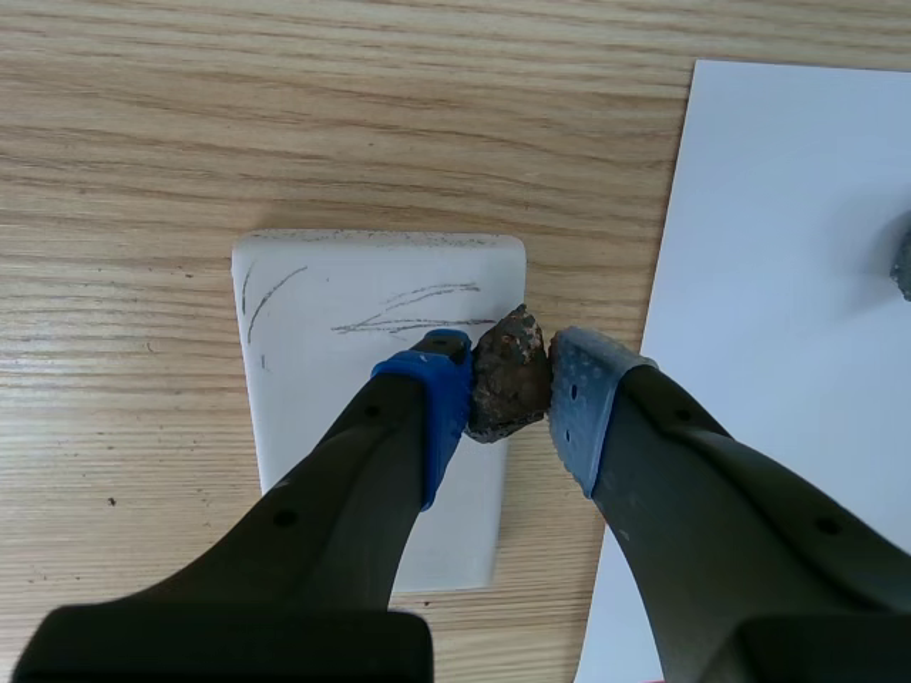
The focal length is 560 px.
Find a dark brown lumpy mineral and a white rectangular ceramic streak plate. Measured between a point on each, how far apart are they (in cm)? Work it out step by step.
Dark brown lumpy mineral: at (508, 373), depth: about 13.4 cm
White rectangular ceramic streak plate: at (319, 386), depth: about 12.2 cm
Offset in the image plane: about 4.2 cm
Depth offset = 13.4 - 12.2 = 1.2 cm
Total distance = sqrt(offset in the image plane^2 + depth offset^2) = sqrt(4.2^2 + 1.2^2) = 4.4 cm
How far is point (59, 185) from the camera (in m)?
0.113
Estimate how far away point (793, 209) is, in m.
0.131
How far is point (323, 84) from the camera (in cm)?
11.0
